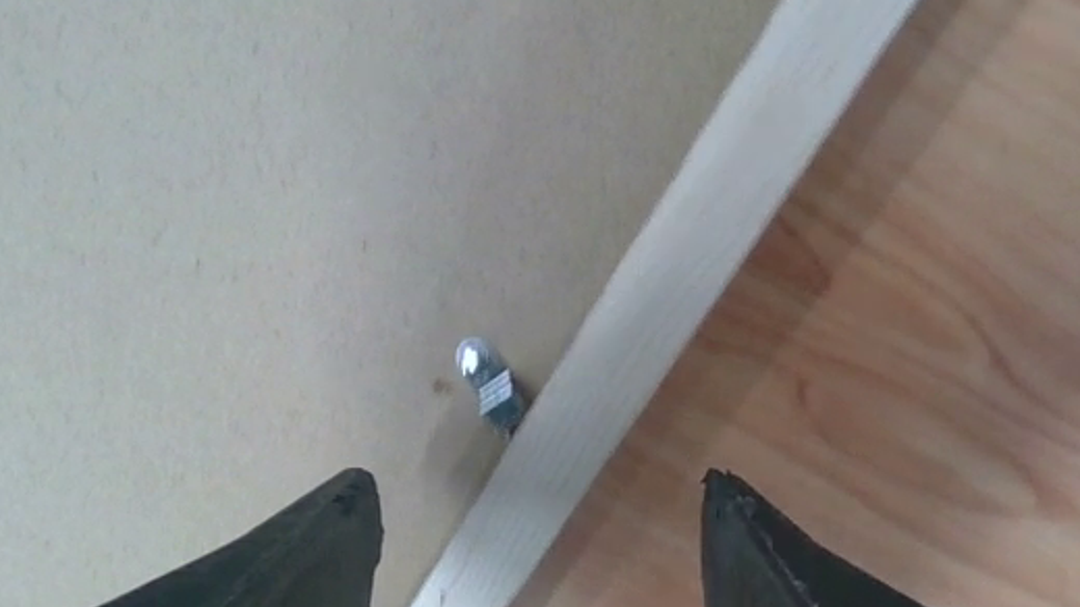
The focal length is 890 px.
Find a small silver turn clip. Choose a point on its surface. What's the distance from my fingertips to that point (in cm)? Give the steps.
Where the fingertips would meet: at (528, 496), depth ≈ 14.9 cm
Small silver turn clip: at (484, 379), depth ≈ 16.1 cm
Forward = object depth − fingertip depth = 16.1 − 14.9 = 1.2 cm
Right of the fingertips ≈ -0.8 cm
Down from the fingertips ≈ -1.9 cm
Distance = √(forward² + right² + down²) = √(1.2² + (-0.8)² + (-1.9)²) = 2.4 cm
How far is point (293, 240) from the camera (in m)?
0.16
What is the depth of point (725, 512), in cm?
12.1
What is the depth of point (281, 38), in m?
0.15
